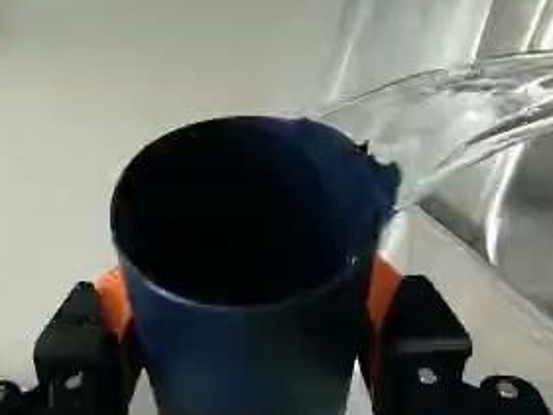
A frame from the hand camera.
Which is the closer of the two, the point at 113,138 or the point at 113,358?
(A) the point at 113,358 (B) the point at 113,138

(A)

does the point at 6,158 sit closer to the lens than the point at 256,134 does
(A) Yes (B) No

(B)

How do the point at 10,292 and the point at 52,406 compare, which is closer to the camera?
(A) the point at 10,292 (B) the point at 52,406

(B)

